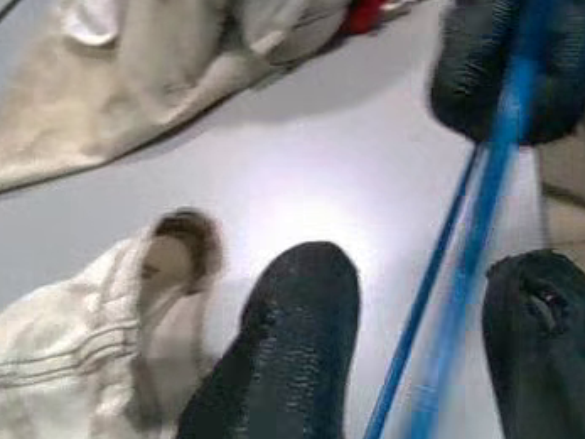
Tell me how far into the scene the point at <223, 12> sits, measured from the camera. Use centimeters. Estimated at 56 cm.
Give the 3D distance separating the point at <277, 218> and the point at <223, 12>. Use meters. About 0.21 m.
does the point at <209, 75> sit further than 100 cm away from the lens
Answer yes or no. no
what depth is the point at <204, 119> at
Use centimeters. The depth is 57 cm.
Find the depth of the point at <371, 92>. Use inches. It's 20 in away.
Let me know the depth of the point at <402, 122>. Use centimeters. Close to 47 cm.
